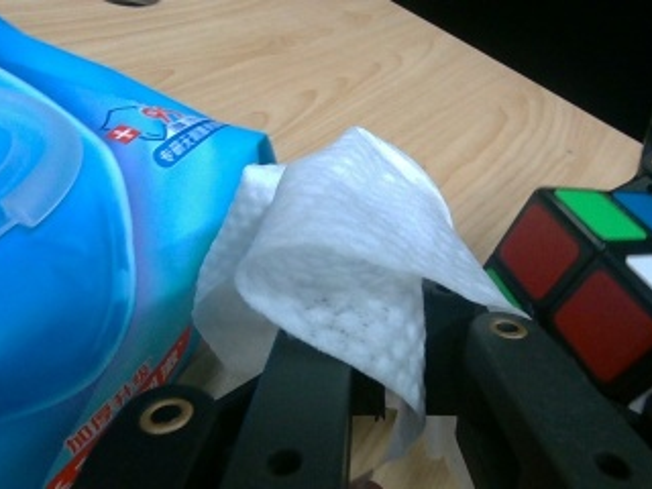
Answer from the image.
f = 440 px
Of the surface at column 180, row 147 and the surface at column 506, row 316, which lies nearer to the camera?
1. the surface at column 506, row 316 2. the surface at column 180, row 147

1

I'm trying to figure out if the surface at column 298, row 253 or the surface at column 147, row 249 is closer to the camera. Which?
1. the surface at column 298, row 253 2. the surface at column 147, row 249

1

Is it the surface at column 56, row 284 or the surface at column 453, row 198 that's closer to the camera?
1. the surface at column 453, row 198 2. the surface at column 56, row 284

2

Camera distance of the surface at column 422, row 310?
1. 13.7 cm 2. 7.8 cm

2

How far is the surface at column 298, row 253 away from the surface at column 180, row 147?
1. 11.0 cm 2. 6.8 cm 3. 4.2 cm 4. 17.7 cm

2

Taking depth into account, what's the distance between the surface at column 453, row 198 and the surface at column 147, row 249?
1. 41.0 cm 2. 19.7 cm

2

